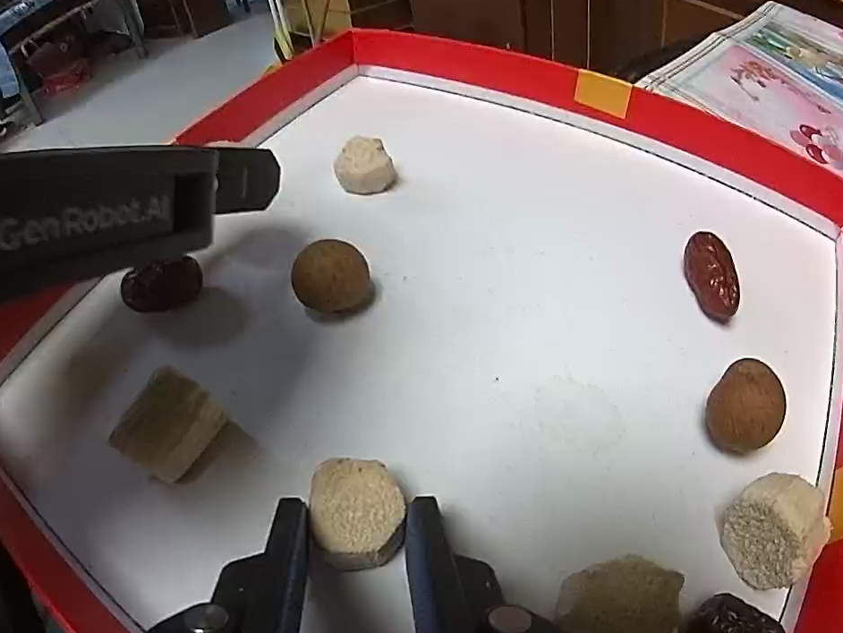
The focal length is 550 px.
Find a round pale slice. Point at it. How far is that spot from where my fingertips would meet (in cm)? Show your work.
Where the fingertips would meet: pixel (356, 530), depth ≈ 12.9 cm
Round pale slice: pixel (357, 523), depth ≈ 12.0 cm
Forward = object depth - fingertip depth = 12.0 - 12.9 = -0.9 cm
Right of the fingertips ≈ 0.0 cm
Down from the fingertips ≈ -0.4 cm
Straight-line distance = sqrt(forward^2 + right^2 + down^2) = sqrt((-0.9)^2 + 0.0^2 + (-0.4)^2) = 1.0 cm
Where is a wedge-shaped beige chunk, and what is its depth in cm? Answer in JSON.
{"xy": [172, 426], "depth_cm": 13.3}
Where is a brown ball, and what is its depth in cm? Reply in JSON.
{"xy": [330, 277], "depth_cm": 15.6}
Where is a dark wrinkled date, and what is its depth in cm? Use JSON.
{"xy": [737, 630], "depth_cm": 8.8}
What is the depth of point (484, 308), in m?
0.163
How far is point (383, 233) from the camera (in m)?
0.188
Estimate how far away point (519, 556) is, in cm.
12.1
